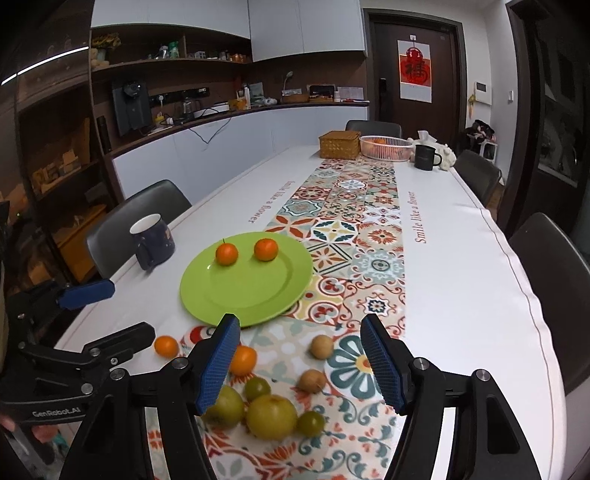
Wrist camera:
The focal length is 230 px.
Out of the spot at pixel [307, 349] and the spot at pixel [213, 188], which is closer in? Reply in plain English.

Going with the spot at pixel [307, 349].

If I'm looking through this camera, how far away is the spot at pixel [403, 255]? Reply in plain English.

Around 38.5 cm.

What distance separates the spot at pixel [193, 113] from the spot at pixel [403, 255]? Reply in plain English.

approx 163.4 cm

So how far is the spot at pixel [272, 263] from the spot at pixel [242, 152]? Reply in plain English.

I get 148.3 cm.

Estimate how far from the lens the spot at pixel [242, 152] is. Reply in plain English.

I'd estimate 164.3 cm.

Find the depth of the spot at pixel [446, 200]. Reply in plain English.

57.0 cm.

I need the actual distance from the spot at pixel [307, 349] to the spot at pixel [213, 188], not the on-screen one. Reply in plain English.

Around 136.5 cm.

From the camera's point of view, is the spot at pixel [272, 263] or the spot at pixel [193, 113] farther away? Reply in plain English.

The spot at pixel [193, 113] is further.

